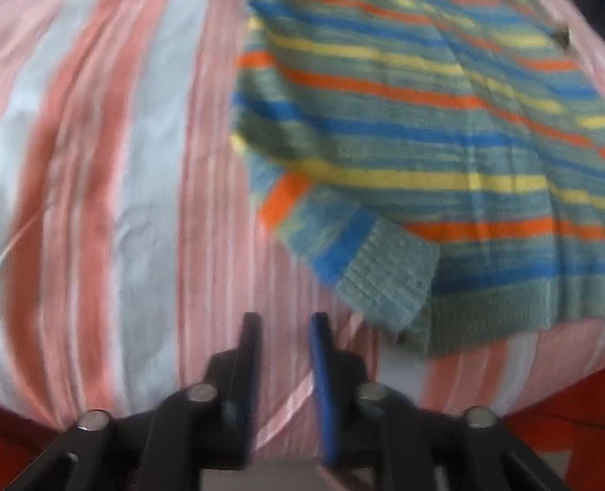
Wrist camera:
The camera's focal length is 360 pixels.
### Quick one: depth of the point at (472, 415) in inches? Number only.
2.7

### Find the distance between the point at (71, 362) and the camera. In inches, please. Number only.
4.2

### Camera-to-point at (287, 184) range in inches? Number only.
5.2

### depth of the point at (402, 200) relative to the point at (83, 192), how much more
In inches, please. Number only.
1.1

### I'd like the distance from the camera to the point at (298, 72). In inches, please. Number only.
6.1

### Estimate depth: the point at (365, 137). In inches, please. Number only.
6.1

